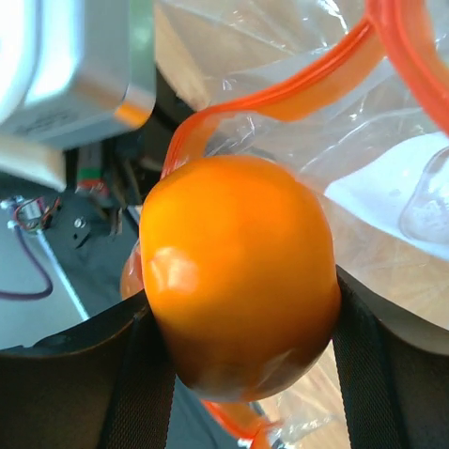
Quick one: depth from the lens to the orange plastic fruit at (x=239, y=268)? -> 9.5 cm
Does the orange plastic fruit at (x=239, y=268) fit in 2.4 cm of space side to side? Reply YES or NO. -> NO
